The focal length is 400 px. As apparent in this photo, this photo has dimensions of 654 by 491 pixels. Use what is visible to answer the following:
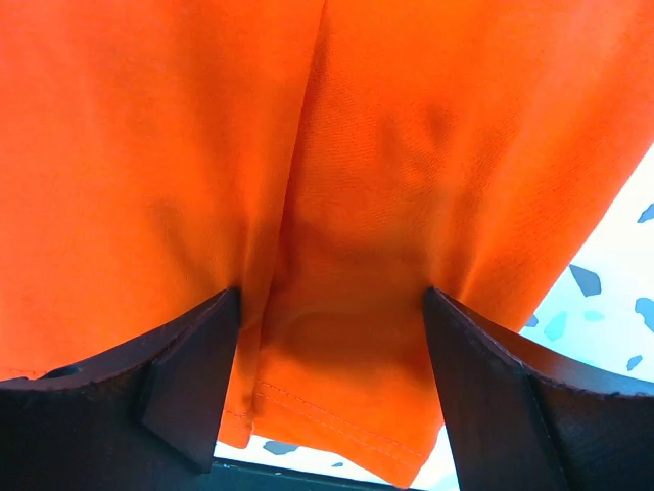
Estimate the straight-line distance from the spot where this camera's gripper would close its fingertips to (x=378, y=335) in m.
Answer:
0.023

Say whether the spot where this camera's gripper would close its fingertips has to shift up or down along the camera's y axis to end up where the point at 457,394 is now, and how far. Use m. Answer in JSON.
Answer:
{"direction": "down", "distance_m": 0.022}

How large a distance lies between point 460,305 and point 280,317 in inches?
2.50

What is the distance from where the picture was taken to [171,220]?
0.133 meters

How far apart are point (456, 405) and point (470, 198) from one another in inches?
2.43

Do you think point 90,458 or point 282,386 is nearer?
point 90,458

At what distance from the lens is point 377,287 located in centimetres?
14.1

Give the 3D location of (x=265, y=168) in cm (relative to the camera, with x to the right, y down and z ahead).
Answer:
(-2.1, -2.6, 12.3)

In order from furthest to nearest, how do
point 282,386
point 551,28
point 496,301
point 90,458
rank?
point 282,386 → point 496,301 → point 551,28 → point 90,458

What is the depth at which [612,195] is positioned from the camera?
124 mm

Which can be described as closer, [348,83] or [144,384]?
[144,384]

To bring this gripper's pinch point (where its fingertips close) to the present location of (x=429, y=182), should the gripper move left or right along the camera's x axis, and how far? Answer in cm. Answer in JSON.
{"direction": "right", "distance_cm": 3.1}

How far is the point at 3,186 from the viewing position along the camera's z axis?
0.128m

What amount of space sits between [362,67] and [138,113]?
67mm

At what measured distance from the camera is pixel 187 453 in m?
0.097

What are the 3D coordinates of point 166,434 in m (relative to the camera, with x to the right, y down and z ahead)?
(-0.036, 0.039, 0.085)

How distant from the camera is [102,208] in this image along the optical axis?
132 millimetres

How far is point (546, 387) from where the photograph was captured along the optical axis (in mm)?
65

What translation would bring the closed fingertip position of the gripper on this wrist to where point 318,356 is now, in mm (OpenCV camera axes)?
(-5, 23, 9)

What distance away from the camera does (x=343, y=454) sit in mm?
183

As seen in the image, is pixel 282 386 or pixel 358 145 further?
pixel 282 386

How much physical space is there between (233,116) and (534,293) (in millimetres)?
114

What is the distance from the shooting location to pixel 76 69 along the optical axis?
0.370 ft

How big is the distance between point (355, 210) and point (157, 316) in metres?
0.083

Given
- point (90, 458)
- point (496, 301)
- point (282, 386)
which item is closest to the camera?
point (90, 458)

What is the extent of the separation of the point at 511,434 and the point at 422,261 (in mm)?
67

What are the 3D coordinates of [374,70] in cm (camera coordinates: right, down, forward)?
(1.1, -5.0, 11.1)
